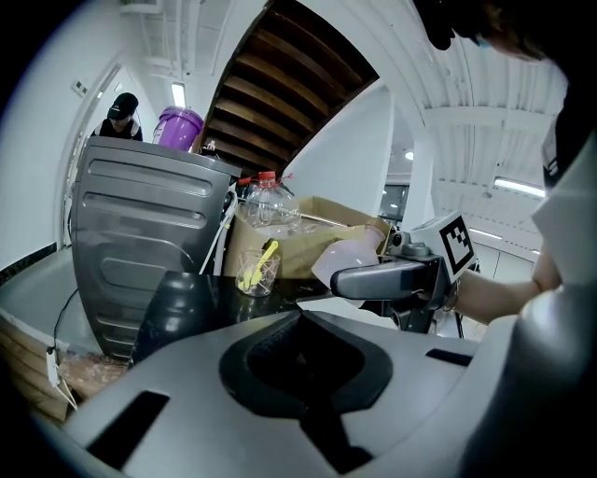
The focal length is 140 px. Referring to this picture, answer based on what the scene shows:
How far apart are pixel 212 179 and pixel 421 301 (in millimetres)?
524

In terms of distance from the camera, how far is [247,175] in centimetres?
237.8

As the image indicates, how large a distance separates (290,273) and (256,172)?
8.172ft

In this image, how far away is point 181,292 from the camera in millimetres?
210

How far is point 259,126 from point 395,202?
380.0 cm

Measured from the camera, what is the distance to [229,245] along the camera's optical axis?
54.9cm

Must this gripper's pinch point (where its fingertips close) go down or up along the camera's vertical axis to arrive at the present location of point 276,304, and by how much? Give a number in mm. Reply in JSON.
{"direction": "down", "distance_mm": 87}

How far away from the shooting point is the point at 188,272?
1.224 ft

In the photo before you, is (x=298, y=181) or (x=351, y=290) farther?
(x=298, y=181)

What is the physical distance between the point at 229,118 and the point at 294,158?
107.9 centimetres

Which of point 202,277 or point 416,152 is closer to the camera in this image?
point 202,277

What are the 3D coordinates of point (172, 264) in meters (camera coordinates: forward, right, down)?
(0.342, -0.386, 0.079)

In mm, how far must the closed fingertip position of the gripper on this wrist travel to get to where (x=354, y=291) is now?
41

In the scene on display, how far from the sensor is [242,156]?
1971 millimetres

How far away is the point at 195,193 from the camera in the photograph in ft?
1.137

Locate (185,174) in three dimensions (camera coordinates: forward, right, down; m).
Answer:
(0.316, -0.321, -0.185)

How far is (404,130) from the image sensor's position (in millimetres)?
1410

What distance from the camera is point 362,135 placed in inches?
46.63

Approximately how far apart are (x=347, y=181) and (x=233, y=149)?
1.804 metres

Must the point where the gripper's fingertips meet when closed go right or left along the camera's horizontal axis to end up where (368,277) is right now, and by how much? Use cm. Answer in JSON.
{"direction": "right", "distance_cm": 5.2}

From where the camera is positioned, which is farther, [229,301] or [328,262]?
[229,301]

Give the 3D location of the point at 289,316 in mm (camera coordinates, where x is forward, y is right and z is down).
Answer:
(96, -6, 57)

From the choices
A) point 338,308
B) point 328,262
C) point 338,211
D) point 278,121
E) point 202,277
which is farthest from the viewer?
point 278,121

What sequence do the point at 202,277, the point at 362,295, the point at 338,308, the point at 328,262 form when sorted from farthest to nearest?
the point at 338,308, the point at 202,277, the point at 328,262, the point at 362,295

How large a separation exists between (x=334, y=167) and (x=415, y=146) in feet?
4.617

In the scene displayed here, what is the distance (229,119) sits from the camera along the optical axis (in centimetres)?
140.1

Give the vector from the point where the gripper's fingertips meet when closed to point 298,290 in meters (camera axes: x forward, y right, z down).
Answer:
(0.275, -0.006, 0.094)
